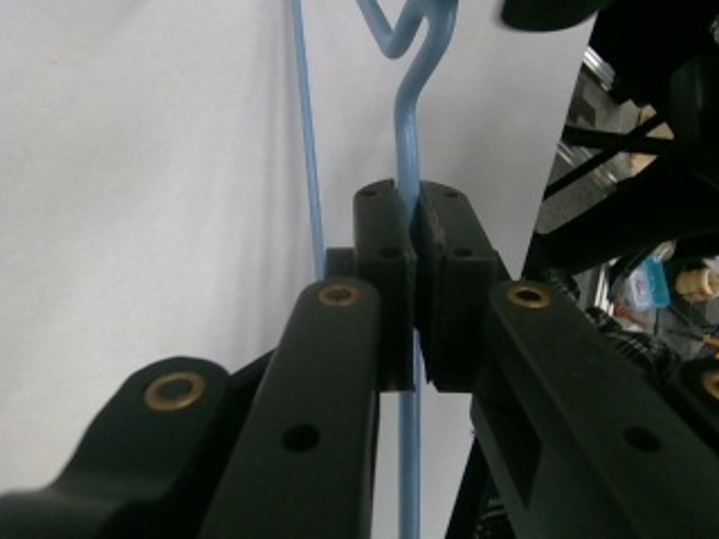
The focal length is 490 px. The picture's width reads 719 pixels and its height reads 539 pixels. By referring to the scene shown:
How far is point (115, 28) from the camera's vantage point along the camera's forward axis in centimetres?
19.3

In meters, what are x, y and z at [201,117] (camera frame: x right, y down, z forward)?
(-0.065, -0.062, 0.203)

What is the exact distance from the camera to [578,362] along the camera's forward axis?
0.062 m

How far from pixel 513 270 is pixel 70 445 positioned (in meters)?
0.222

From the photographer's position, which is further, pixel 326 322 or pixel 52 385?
pixel 52 385

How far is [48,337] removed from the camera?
0.160 metres

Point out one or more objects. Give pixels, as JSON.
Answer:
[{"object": "blue wire", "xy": [407, 124]}]

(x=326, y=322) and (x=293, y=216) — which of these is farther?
(x=293, y=216)

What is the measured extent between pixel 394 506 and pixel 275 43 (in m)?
0.214

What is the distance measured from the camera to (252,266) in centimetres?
19.9

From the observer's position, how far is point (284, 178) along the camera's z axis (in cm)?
21.6

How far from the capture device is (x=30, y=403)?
0.504 feet

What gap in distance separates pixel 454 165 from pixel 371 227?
18.7 cm

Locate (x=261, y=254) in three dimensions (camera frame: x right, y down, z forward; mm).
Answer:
(-40, -6, 202)

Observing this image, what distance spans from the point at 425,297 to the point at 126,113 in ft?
0.502

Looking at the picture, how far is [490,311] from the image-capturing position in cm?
7.6

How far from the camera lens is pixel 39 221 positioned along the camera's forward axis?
0.166m
